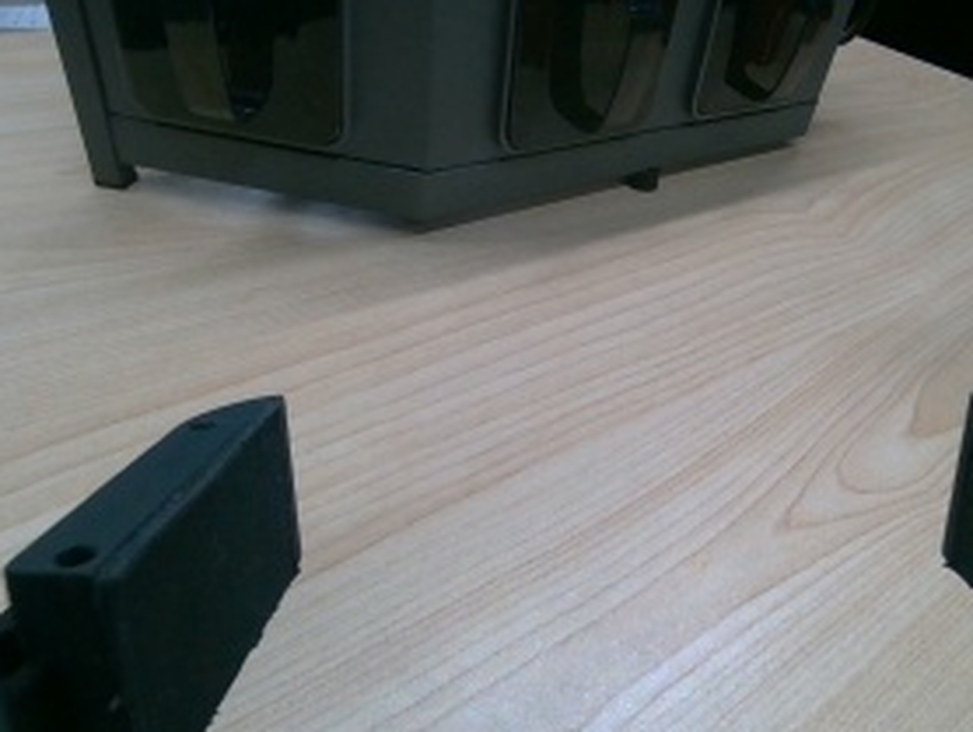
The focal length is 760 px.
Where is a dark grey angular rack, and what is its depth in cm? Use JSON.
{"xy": [467, 71], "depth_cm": 28.2}
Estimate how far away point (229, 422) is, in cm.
8.8
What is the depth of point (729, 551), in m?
0.213
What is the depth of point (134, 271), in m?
0.279
